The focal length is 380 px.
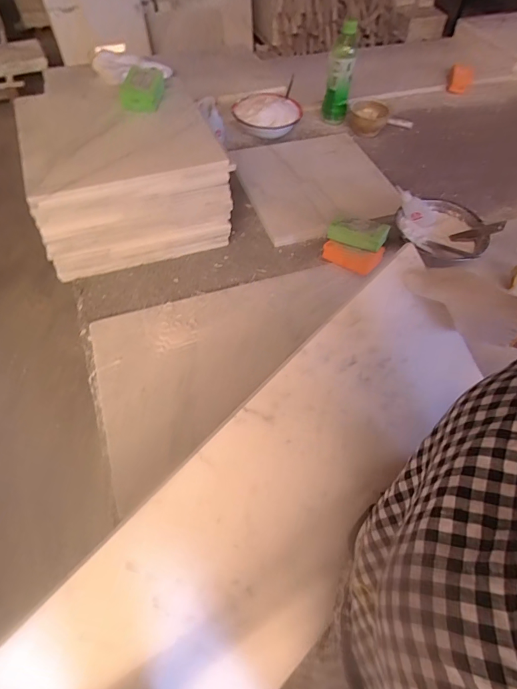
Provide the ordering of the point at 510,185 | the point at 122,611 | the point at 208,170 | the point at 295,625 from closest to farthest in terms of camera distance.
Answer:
1. the point at 122,611
2. the point at 295,625
3. the point at 208,170
4. the point at 510,185

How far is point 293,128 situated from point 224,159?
38.8 centimetres

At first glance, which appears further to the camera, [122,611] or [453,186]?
[453,186]

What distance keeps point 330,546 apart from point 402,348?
0.844ft

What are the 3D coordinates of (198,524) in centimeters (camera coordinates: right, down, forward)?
(-6.2, 18.6, 39.1)

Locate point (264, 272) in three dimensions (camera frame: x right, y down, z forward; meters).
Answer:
(0.010, -0.129, 0.681)

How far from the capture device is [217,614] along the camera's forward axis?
1.335 feet

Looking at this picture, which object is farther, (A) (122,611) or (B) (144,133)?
(B) (144,133)

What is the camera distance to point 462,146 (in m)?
0.94

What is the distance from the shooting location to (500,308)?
1.358 feet

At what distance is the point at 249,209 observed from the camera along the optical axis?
773mm

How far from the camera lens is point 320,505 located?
455 millimetres

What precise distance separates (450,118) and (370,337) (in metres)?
0.89

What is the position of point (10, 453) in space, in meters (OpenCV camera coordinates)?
(-0.814, 0.358, 1.246)

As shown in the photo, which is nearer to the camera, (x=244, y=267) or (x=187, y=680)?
(x=187, y=680)

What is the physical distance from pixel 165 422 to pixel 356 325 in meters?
0.28

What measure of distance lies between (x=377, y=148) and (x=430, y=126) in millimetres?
174

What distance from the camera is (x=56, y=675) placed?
34.2cm

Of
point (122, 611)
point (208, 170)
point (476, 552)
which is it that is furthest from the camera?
point (208, 170)

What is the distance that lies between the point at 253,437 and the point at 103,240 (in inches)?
16.66

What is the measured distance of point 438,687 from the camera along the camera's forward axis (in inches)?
6.16

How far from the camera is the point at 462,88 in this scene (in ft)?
3.53

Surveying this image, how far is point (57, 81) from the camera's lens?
99.2cm
